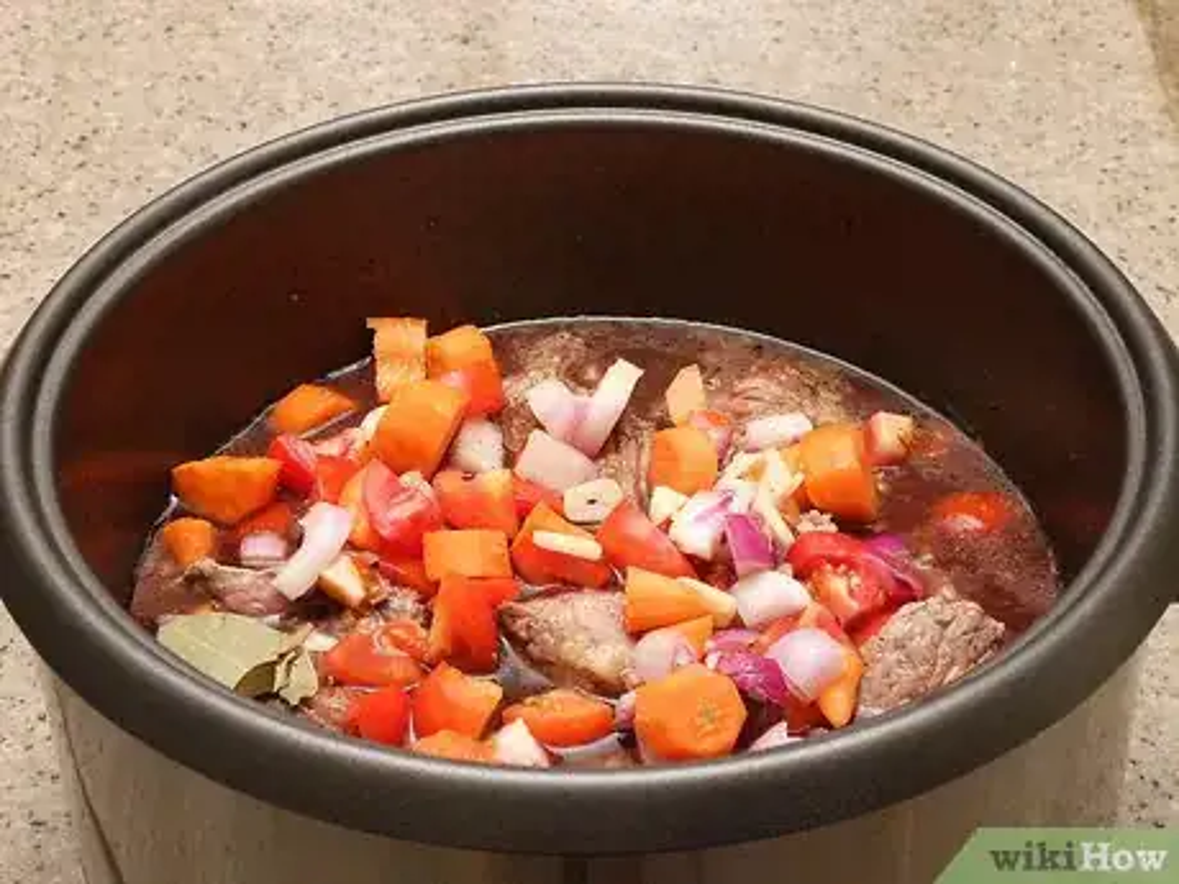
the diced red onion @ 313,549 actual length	1.0in
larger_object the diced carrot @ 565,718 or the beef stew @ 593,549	The beef stew
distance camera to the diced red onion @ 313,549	28.9in
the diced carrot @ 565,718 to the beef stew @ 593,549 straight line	2.4in
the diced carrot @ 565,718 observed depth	26.8in
